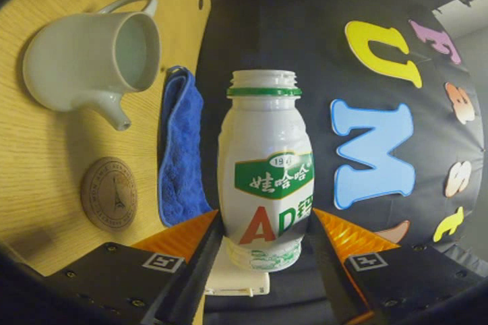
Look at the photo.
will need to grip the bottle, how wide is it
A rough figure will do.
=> 2 in.
